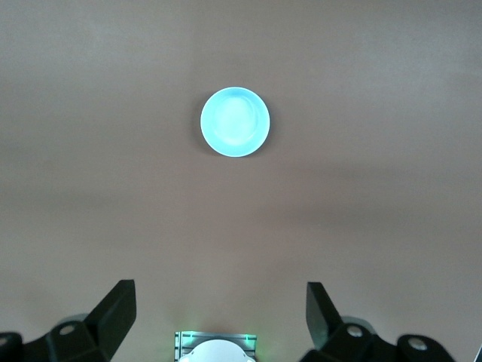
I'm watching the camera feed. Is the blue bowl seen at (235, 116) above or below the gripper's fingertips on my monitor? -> Above.
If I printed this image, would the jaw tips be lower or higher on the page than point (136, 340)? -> Higher.
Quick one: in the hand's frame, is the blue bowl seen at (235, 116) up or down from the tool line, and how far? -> Up: 13.7 cm.
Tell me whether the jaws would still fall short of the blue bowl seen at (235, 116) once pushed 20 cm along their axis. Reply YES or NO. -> YES.
